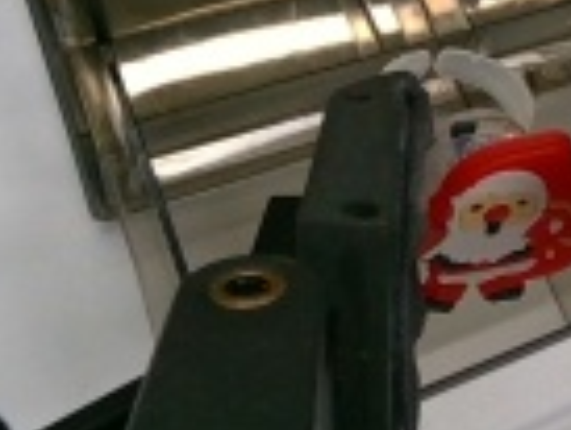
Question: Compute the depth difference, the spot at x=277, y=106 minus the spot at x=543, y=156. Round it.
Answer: ~10 centimeters

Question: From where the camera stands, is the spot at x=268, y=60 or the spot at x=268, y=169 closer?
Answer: the spot at x=268, y=60

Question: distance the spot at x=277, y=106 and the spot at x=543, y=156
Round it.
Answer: ~11 centimeters

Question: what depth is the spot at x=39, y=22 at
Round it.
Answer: ~15 centimeters

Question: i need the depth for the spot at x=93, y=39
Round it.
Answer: ~16 centimeters

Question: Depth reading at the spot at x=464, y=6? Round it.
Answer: ~18 centimeters

